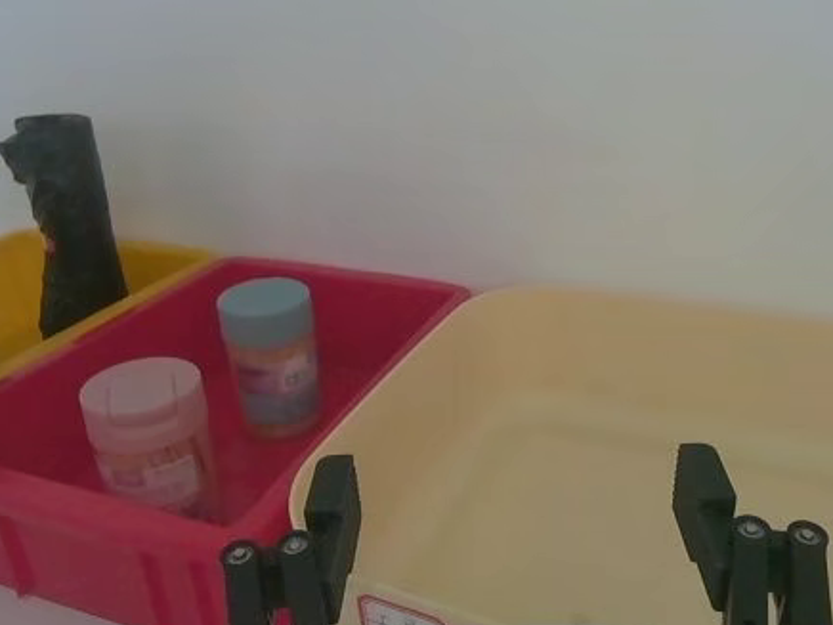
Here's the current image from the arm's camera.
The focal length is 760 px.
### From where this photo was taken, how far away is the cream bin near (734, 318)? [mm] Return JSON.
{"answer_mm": 400}

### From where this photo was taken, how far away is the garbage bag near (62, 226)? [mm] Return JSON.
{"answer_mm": 450}

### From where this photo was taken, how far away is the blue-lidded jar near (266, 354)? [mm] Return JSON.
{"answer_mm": 398}

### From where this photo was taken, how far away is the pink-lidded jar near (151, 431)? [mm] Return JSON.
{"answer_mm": 311}

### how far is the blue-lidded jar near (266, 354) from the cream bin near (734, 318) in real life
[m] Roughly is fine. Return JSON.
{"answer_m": 0.25}

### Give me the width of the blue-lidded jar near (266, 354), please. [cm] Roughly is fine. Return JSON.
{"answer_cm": 5}

